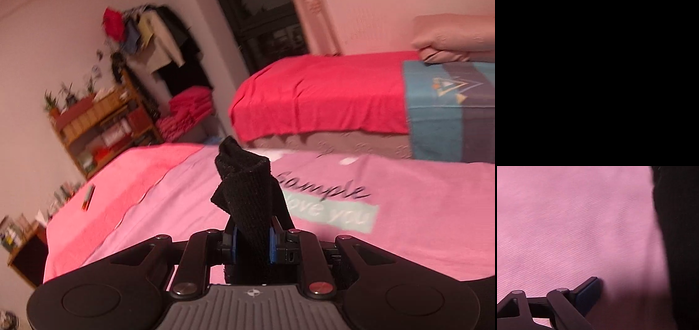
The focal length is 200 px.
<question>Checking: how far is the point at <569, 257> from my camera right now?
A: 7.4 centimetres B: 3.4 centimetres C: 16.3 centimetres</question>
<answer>C</answer>
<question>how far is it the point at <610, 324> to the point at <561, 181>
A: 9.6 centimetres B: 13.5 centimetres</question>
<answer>B</answer>
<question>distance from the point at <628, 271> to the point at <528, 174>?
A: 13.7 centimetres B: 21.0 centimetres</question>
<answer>A</answer>
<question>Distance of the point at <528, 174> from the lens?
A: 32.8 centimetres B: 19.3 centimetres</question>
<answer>B</answer>
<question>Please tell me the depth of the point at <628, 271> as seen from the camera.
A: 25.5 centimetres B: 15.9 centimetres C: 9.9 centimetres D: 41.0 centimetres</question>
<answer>B</answer>
